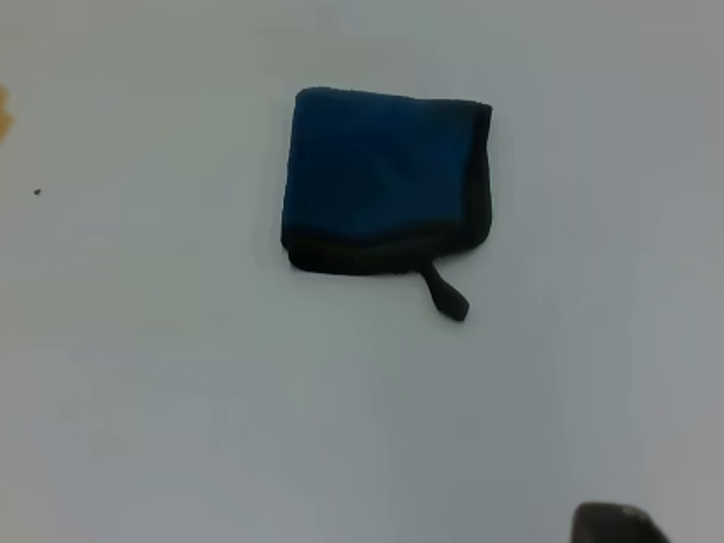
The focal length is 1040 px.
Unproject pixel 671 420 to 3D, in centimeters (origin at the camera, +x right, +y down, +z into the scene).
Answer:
(15.3, 7.4, 52.6)

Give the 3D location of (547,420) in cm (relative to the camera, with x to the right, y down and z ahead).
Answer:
(9.2, 7.5, 52.4)

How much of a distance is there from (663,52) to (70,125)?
366 mm

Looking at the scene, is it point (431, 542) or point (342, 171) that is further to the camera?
point (342, 171)

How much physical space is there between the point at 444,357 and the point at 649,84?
0.756 feet

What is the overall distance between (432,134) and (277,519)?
24.0 cm

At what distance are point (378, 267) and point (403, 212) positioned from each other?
0.112ft

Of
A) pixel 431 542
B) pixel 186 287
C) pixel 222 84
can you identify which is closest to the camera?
pixel 431 542

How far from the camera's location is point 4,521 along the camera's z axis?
1.602 feet

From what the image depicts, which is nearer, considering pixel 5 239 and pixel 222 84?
pixel 5 239

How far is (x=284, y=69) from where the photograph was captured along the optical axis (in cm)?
65.0

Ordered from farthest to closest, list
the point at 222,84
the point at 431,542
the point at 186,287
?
the point at 222,84, the point at 186,287, the point at 431,542

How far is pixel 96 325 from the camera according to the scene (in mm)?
548

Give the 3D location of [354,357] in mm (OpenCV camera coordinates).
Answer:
(-4, 45, 541)

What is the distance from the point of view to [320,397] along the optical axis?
52.8cm

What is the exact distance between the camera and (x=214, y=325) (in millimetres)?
550

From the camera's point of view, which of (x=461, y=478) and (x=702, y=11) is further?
(x=702, y=11)

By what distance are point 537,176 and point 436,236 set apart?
0.263 feet

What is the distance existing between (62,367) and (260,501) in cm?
12.9

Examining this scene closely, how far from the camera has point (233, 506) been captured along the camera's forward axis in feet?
1.62

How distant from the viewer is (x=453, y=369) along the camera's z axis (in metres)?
0.54

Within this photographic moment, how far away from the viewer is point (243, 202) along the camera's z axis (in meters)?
0.59

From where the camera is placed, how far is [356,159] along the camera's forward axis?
1.938ft
